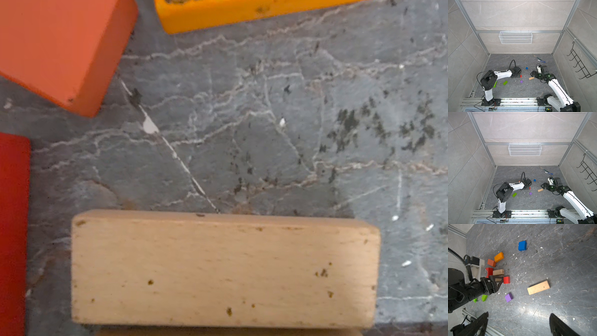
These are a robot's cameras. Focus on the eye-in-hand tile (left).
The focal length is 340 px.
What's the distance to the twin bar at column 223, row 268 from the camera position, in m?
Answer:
Roughly 0.081 metres from the viewpoint.
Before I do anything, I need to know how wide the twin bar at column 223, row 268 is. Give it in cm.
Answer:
Approximately 2.6 centimetres.
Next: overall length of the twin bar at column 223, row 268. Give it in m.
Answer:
It comes to about 0.075 metres.
